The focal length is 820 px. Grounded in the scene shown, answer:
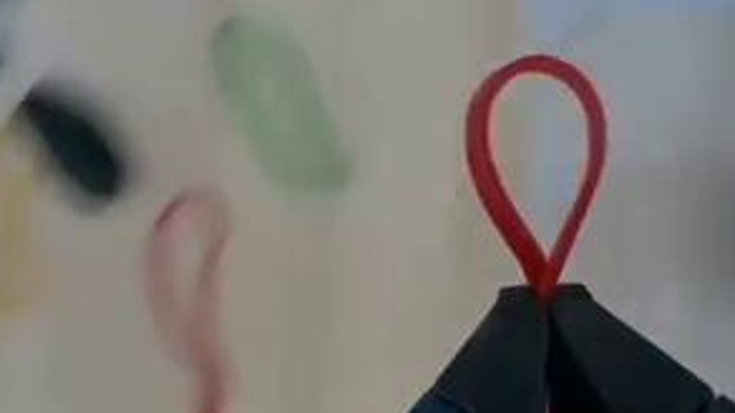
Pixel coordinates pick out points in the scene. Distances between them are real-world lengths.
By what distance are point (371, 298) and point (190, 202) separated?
0.082 metres

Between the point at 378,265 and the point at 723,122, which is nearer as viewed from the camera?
the point at 723,122

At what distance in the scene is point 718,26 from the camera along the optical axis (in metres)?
0.278

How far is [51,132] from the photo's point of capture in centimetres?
34.6

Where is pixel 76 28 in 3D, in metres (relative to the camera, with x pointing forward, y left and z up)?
(0.343, 0.118, 0.073)

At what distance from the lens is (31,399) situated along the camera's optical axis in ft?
1.151

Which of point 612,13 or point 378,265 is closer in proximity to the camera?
point 612,13

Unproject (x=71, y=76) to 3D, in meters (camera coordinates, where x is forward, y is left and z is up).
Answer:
(0.344, 0.120, 0.053)

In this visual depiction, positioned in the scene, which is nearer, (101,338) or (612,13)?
(612,13)

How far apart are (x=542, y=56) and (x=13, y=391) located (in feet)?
0.834

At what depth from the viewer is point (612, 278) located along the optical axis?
28.9 centimetres

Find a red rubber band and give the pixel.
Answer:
[539,159]

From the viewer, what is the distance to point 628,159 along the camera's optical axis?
0.939 ft

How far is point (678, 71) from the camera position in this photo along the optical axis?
11.08 inches

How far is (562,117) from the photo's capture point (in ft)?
0.961

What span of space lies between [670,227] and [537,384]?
22.7cm

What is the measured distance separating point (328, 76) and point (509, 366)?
248mm

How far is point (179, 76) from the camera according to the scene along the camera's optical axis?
0.331 metres
